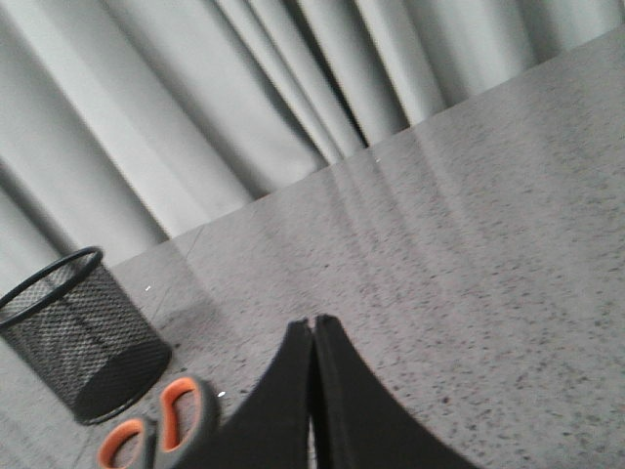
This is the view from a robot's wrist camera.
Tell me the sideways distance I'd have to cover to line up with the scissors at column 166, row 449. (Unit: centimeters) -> left: 8.1
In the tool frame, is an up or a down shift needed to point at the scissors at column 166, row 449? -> down
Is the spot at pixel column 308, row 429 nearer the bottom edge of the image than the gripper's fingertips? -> yes
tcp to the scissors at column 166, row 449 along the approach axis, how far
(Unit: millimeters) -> 105
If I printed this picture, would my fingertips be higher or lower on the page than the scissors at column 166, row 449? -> higher
